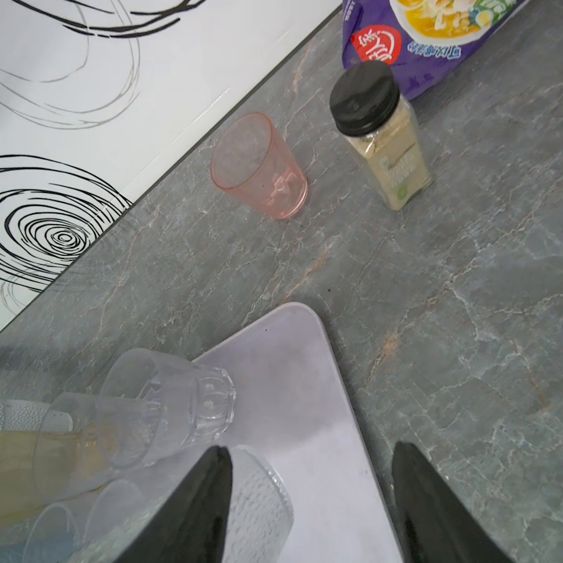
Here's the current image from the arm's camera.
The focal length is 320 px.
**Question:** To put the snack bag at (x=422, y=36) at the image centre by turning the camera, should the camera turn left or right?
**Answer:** right

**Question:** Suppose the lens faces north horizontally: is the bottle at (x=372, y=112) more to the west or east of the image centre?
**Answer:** east

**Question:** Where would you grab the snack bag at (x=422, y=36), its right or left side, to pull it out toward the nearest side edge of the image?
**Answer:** right

